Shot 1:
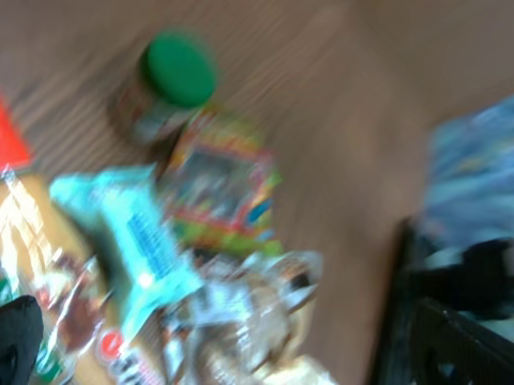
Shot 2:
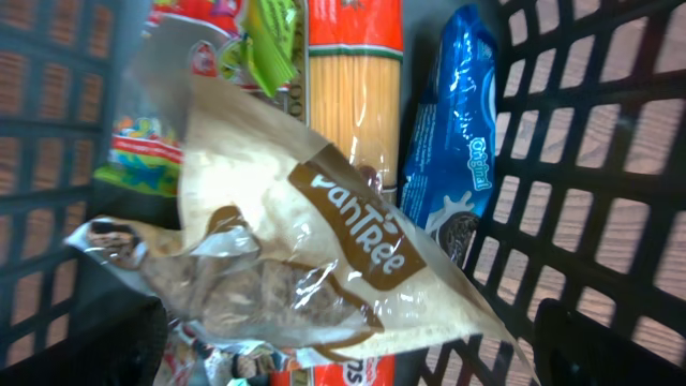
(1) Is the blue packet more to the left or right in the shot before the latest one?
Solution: Left
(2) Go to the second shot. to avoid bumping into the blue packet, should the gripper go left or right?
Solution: Left
